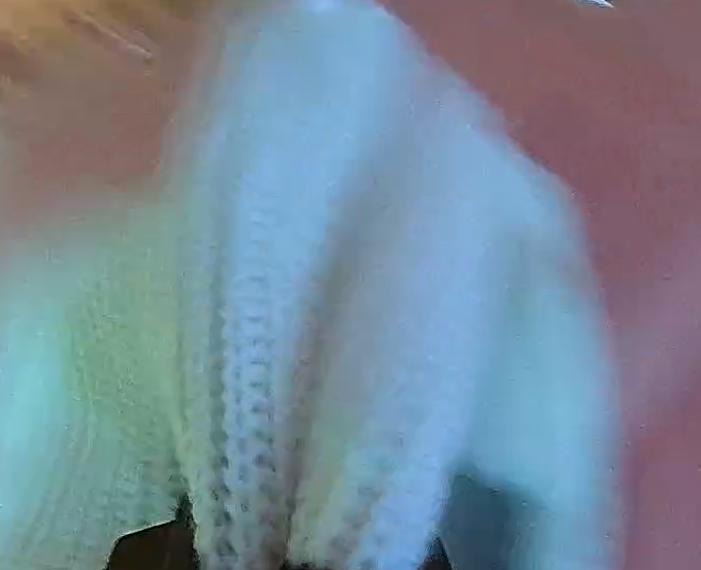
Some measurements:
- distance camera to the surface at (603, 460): 187 mm
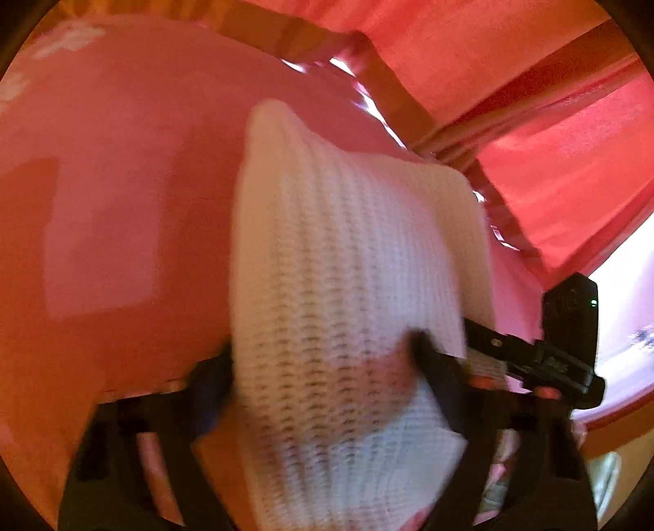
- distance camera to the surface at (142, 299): 93 mm
